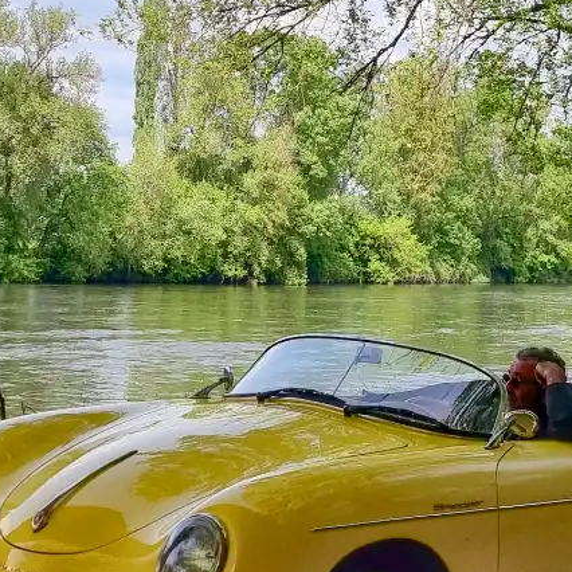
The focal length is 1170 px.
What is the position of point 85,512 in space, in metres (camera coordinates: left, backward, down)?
(0.66, -3.86, 0.74)

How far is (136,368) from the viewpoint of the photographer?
2306cm

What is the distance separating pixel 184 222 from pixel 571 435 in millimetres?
49611

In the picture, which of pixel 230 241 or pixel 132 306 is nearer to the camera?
pixel 132 306

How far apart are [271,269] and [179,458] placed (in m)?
51.4

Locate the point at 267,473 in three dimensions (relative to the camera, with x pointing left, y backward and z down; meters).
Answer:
(0.06, -3.83, 0.61)

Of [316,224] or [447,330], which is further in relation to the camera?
[316,224]

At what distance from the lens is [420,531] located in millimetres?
3906

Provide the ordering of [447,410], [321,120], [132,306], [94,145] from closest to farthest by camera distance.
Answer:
[447,410] < [321,120] < [132,306] < [94,145]

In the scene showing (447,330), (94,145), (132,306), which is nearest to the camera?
(447,330)

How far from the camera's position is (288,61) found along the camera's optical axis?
15.6 m

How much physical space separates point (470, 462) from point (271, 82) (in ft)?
40.4

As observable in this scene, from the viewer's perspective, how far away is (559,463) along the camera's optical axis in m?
4.62

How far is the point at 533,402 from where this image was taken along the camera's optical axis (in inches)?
205

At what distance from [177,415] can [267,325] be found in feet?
92.5

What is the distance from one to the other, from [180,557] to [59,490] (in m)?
0.68

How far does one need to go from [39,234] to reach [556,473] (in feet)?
152

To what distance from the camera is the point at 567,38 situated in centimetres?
1731

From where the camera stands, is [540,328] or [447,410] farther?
[540,328]

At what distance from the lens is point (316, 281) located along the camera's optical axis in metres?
57.5

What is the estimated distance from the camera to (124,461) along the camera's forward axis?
13.6ft

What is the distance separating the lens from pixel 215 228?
5338 centimetres

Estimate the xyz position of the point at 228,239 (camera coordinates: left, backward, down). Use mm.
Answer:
(2630, -54056, -2139)
